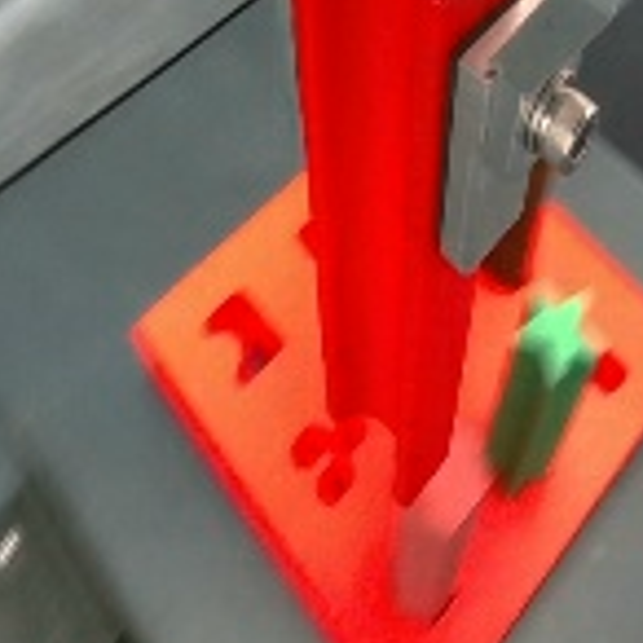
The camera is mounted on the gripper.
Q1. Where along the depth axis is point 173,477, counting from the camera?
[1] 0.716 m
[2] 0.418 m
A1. 2

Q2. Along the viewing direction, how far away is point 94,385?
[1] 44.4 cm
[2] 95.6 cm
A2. 1

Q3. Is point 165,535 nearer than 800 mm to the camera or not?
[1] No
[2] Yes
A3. 2

